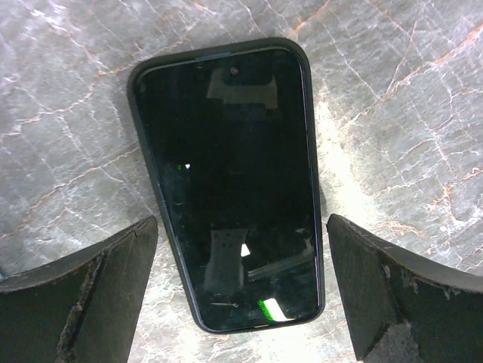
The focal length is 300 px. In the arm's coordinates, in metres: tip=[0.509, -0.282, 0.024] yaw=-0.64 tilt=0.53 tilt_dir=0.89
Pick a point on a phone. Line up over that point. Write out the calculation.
Phone: pixel (223, 113)
Going straight down, the gripper lands at: (242, 219)
Offset right in the picture ≈ -0.008 m
Offset up in the picture ≈ 0.053 m
Picture right, in the arm's axes = (cos(yaw), sin(yaw)) = (cos(-0.64), sin(-0.64)) = (0.802, -0.597)
Picture up, in the arm's axes = (-sin(yaw), cos(yaw)) = (0.597, 0.802)
Move = offset right · picture right + offset up · picture up = -0.008 · (0.802, -0.597) + 0.053 · (0.597, 0.802) = (0.025, 0.047) m
New position = tip + move = (0.509, -0.282) + (0.025, 0.047) = (0.534, -0.235) m
Length of the move = √(0.025² + 0.047²) = 0.053 m
Lined up to begin with (within 0.02 m)? 0.053 ≥ 0.02, so no
